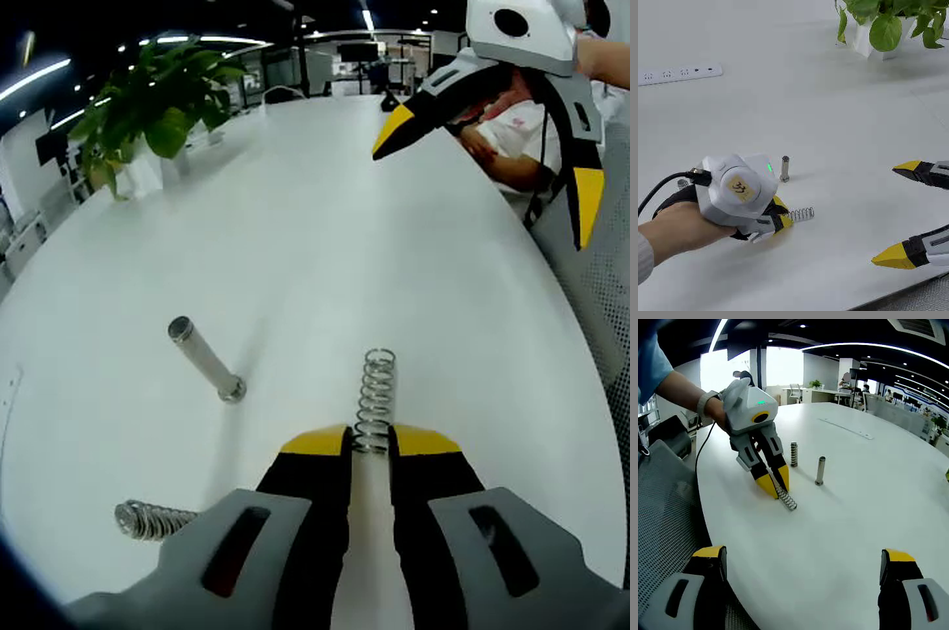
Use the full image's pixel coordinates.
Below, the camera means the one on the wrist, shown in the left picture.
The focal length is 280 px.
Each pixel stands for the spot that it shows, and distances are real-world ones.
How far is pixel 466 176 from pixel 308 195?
212 millimetres

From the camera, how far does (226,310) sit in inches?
7.75

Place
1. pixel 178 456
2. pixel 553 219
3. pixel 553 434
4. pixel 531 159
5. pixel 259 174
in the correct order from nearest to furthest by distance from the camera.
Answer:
1. pixel 553 434
2. pixel 178 456
3. pixel 553 219
4. pixel 259 174
5. pixel 531 159

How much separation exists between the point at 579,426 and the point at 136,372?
0.29m

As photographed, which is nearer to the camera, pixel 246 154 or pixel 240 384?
pixel 240 384

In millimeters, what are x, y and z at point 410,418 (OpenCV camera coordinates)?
(46, 52, 126)

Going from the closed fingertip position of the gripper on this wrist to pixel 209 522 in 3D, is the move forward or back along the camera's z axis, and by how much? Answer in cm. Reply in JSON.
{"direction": "back", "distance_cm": 6.2}

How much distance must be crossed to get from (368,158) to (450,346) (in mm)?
338

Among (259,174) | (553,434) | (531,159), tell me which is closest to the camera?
(553,434)

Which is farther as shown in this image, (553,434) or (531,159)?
(531,159)

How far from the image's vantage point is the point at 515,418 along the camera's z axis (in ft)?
0.36

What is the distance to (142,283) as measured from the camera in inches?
9.56

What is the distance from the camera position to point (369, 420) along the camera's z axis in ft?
0.41

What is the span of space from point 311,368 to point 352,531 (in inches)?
3.56

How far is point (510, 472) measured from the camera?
9.4 centimetres

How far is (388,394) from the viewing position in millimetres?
133

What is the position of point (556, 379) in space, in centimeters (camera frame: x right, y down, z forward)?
(14.0, 4.1, 11.5)

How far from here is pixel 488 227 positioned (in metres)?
0.22

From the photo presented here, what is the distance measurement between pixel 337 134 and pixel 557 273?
19.83 inches

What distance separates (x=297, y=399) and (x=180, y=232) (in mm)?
257

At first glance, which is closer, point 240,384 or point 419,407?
point 419,407

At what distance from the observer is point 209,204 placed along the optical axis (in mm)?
335

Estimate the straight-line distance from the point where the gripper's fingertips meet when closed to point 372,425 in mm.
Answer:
7

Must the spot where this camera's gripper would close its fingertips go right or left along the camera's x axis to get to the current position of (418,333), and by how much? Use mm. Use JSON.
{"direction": "right", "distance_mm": 38}

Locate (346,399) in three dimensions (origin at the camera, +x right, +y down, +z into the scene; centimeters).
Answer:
(1.5, 4.4, 14.0)

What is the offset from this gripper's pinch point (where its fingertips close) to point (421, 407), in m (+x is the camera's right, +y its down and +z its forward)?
(0.030, -0.007, 0.014)

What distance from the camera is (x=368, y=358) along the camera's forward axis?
151 mm
